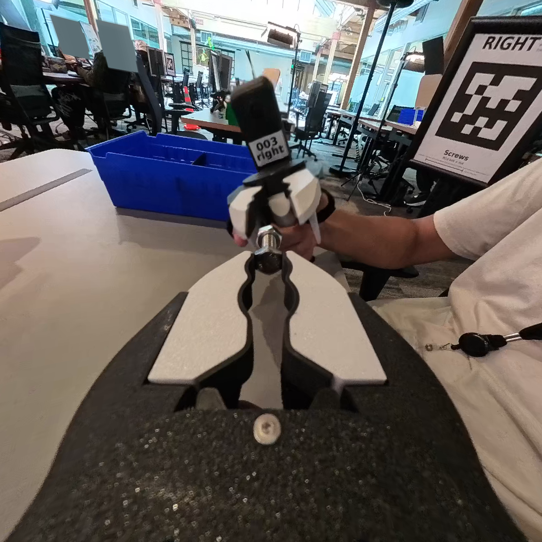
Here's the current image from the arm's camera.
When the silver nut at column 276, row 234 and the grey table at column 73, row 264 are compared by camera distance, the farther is the grey table.
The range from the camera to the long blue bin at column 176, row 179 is 396 mm.
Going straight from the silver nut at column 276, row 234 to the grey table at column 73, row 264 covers 317 mm.
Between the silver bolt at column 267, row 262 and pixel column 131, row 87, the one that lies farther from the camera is pixel column 131, row 87.
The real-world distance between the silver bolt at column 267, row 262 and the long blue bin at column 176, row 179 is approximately 349 mm.
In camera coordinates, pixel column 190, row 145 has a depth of 546 mm.
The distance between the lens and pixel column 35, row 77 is 2071 mm.
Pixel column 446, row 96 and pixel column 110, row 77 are 3670 mm apart.
